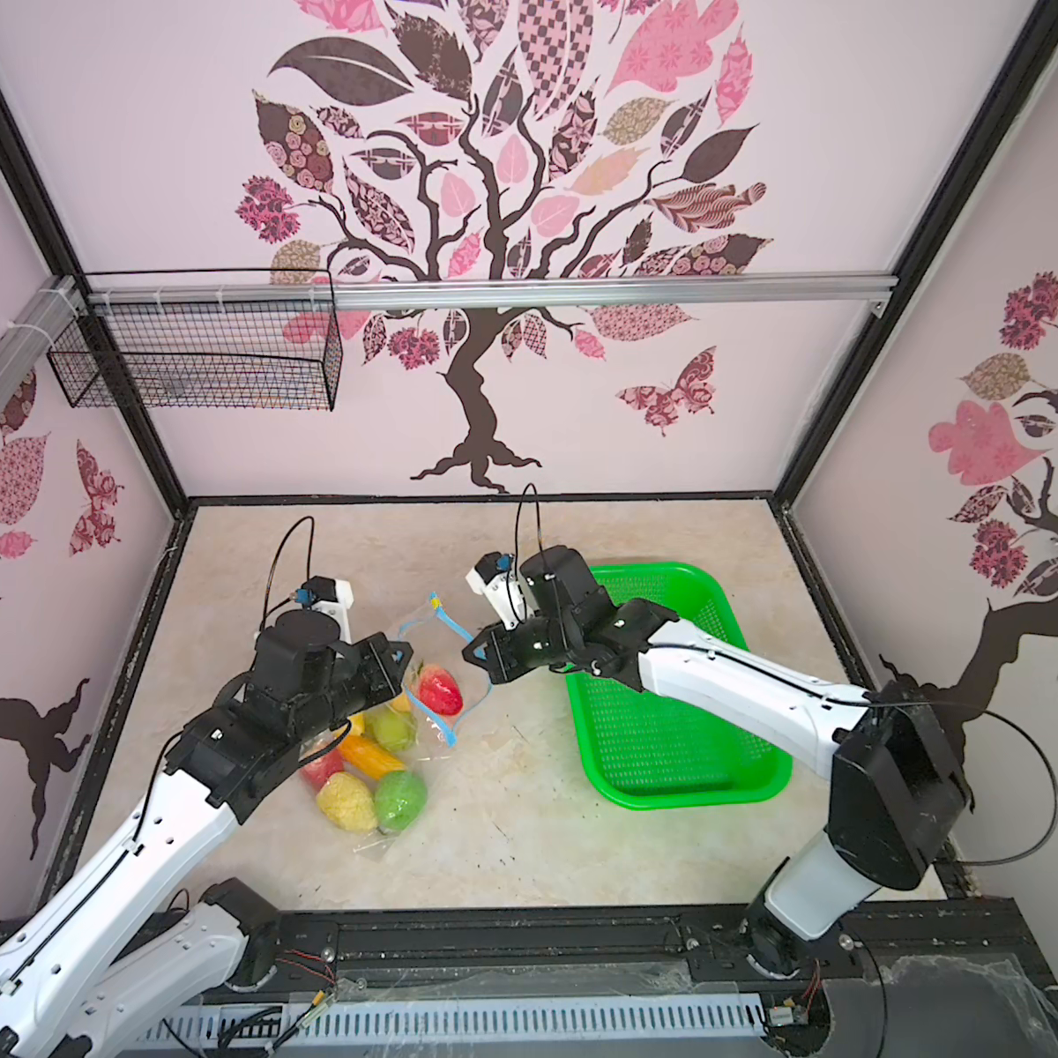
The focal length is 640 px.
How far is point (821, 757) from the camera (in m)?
0.477
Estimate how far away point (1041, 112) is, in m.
0.738
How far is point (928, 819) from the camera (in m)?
0.463
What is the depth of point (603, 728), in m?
0.938
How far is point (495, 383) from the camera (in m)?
1.099
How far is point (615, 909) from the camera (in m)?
0.792
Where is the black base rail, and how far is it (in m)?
(914, 978), 0.741 m
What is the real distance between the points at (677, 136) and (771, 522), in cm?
69.3
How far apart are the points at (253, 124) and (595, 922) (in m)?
1.071
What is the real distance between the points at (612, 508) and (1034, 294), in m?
0.639
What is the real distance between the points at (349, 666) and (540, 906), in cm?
42.0
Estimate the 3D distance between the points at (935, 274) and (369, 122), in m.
0.799
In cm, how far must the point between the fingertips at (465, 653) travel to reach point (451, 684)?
4.6
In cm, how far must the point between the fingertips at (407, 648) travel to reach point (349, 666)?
11.6
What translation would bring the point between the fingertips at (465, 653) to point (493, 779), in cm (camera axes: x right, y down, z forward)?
4.1, 18.8, 7.2
